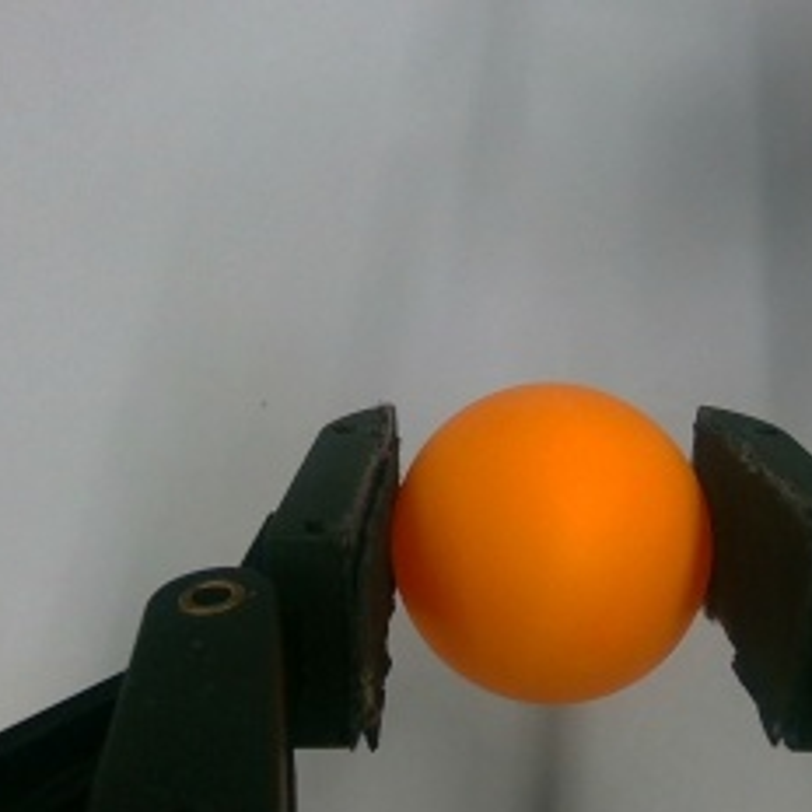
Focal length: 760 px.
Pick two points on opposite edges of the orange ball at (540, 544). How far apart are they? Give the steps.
Physical span ≈ 3.2 cm
Endpoints: (393, 544), (708, 544)
Apparent span = 708 − 393 = 315 px
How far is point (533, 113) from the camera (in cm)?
20.9
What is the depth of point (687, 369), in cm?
17.4
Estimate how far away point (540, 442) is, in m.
0.073
